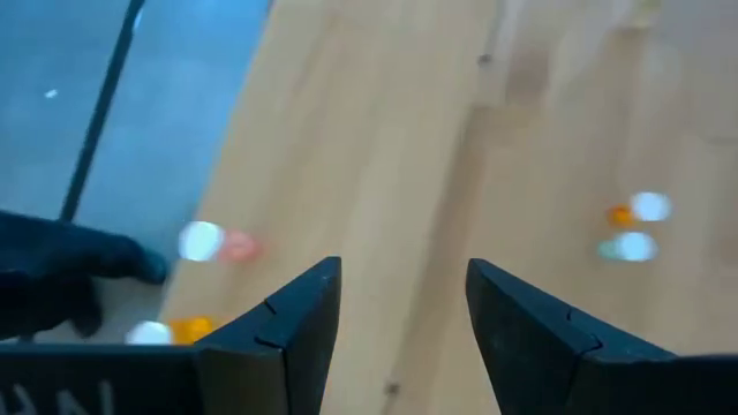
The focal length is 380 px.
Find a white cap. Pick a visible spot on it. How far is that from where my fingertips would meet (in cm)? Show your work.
Where the fingertips would meet: pixel (406, 276), depth ≈ 11.0 cm
White cap: pixel (203, 235), depth ≈ 24.7 cm
Forward = object depth − fingertip depth = 24.7 − 11.0 = 13.7 cm
Right of the fingertips ≈ -12.2 cm
Down from the fingertips ≈ -0.3 cm
Distance = √(forward² + right² + down²) = √(13.7² + (-12.2)² + (-0.3)²) = 18.3 cm
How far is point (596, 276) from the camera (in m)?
0.40
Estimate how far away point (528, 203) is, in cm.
41.8
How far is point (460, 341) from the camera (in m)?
0.41
